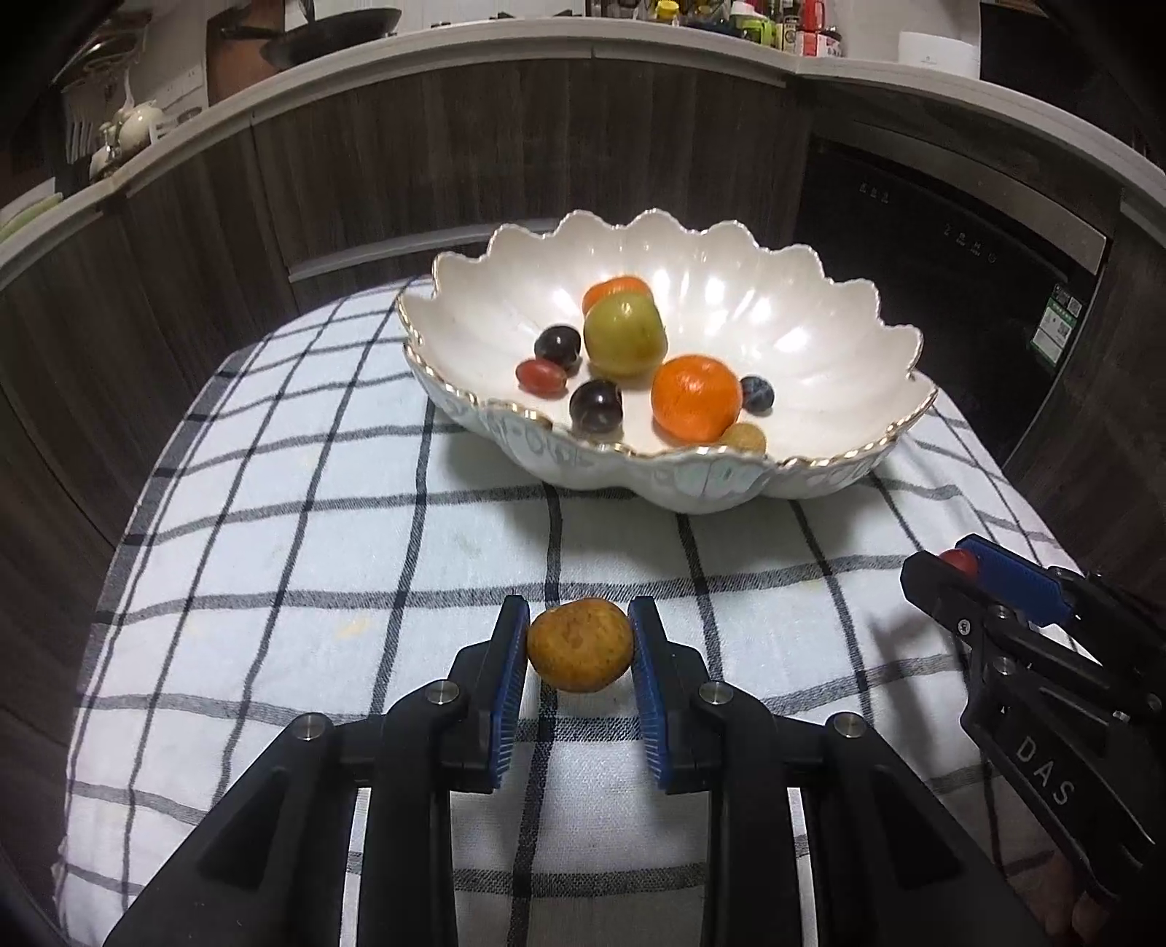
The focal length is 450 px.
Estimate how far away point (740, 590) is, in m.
0.169
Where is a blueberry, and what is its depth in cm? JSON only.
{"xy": [755, 389], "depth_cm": 22.4}
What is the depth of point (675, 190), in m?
0.666
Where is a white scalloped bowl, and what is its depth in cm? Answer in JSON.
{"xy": [750, 307], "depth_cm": 28.7}
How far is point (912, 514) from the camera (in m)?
0.186
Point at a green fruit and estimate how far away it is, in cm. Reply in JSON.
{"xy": [625, 340], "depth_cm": 22.2}
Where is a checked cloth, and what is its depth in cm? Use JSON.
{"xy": [321, 537], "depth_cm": 18.6}
